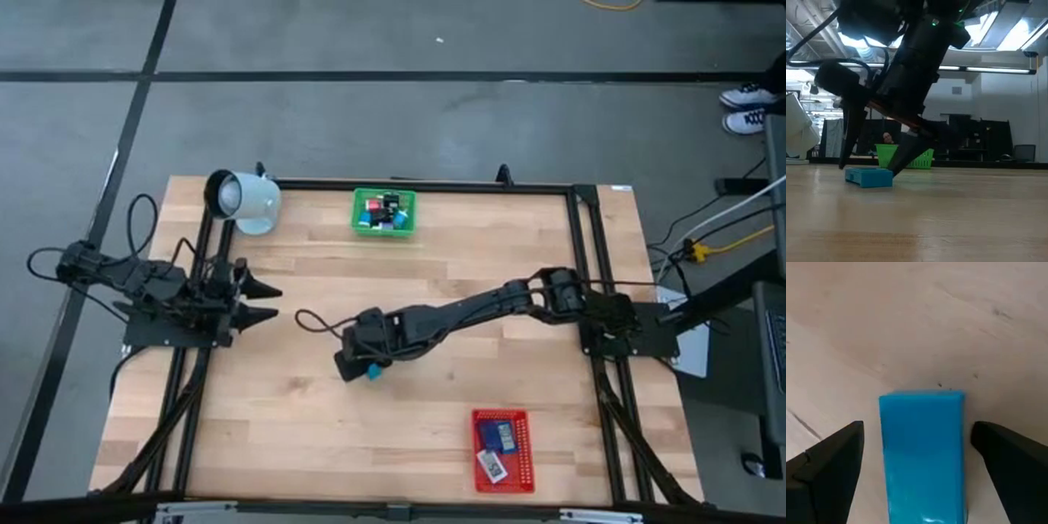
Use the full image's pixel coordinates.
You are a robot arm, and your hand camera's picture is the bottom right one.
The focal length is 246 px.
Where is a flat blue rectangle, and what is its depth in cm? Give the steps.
Position in the image: (922, 455)
Edge pixels: (883, 459), (962, 458)
Size in pixels = sqrt((962 - 883)**2 + (459 - 458)**2) = 79 px
Physical size ~ 3.0 cm
Depth = focal length * physical size / size in pixels = 246 * 3.0 / 79 = 9.3 cm
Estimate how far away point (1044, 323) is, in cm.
8.6
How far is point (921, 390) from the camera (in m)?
0.105
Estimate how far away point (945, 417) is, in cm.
8.8
